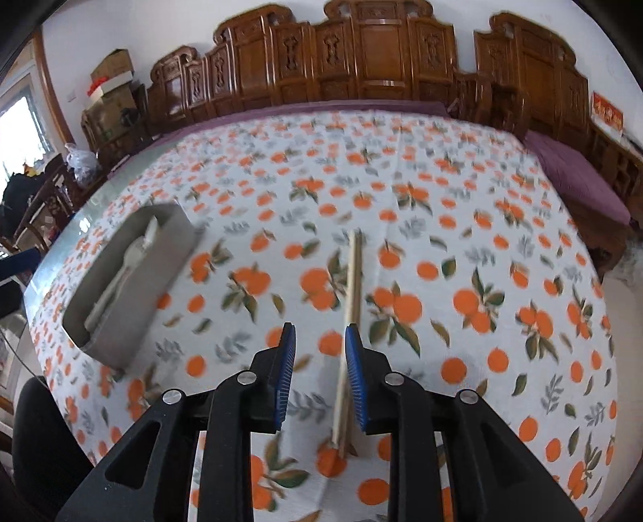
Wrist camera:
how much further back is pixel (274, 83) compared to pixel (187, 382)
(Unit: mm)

859

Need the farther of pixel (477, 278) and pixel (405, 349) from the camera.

pixel (477, 278)

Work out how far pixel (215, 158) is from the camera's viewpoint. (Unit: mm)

461

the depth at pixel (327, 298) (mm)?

211

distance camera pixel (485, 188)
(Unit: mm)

277

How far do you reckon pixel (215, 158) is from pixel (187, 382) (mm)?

457

